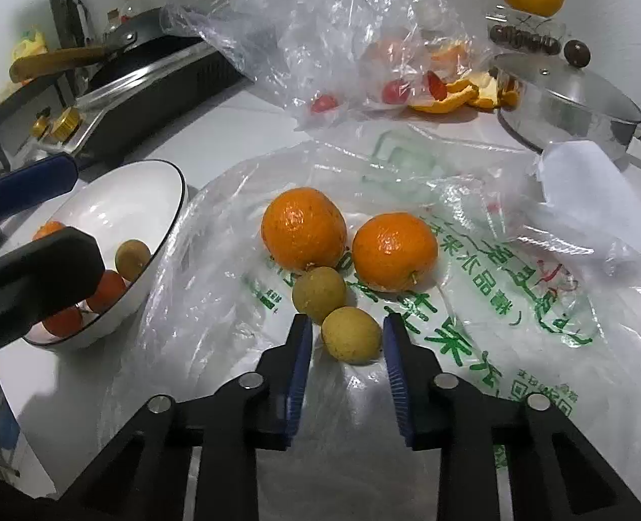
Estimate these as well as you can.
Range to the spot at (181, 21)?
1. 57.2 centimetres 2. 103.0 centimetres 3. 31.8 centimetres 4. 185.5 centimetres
3. 31.8 centimetres

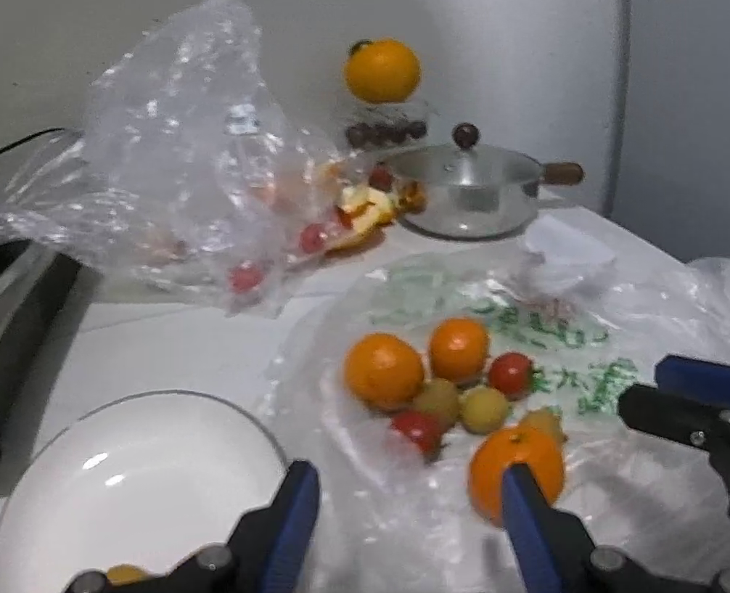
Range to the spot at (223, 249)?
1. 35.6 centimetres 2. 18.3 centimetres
1. 35.6 centimetres

